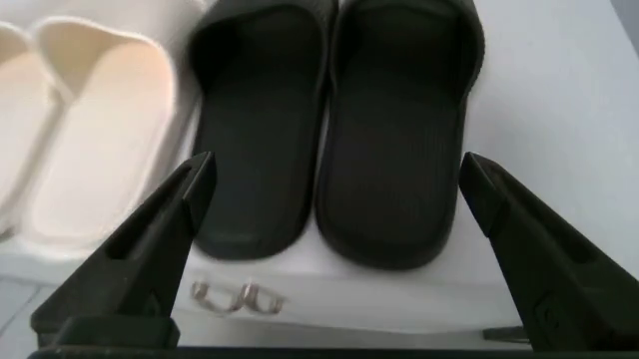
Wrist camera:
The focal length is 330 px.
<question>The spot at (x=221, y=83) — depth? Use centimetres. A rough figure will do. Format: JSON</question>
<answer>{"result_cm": 24}</answer>
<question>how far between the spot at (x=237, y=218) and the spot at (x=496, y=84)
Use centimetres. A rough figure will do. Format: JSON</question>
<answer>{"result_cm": 21}</answer>
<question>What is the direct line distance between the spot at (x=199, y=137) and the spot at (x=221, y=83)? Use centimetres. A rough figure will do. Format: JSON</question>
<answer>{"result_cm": 4}</answer>
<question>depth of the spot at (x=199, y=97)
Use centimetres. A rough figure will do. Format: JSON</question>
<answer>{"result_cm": 25}</answer>
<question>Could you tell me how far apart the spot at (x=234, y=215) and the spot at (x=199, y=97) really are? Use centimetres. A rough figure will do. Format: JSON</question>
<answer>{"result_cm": 11}</answer>
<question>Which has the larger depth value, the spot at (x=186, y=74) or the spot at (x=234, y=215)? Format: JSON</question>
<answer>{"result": "spot at (x=186, y=74)"}</answer>
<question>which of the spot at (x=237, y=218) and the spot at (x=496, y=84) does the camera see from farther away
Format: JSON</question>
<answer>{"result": "spot at (x=496, y=84)"}</answer>
